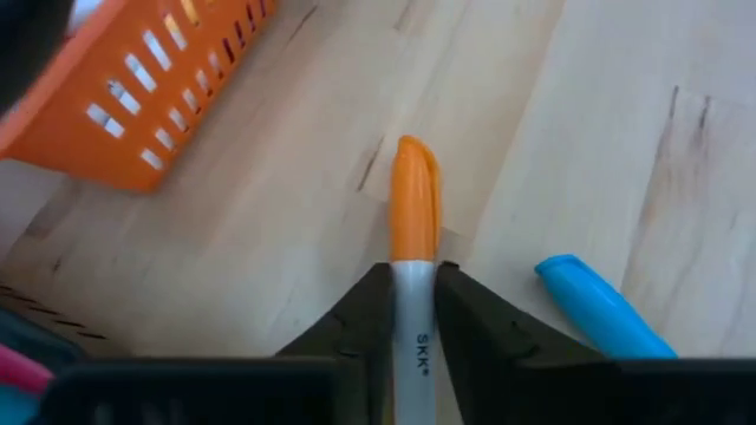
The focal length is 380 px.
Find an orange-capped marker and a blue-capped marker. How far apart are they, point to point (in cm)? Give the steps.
Orange-capped marker: at (415, 202), depth ~ 10.6 cm
Blue-capped marker: at (597, 308), depth ~ 9.8 cm
Gap in the image plane ~ 5.4 cm
Depth gap = 10.6 - 9.8 = 0.8 cm
Total distance = sqrt(gap in the image plane**2 + depth gap**2) = sqrt(5.4**2 + 0.8**2) = 5.5 cm
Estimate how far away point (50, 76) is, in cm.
7.4
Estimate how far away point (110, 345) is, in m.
0.109
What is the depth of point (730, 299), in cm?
10.9
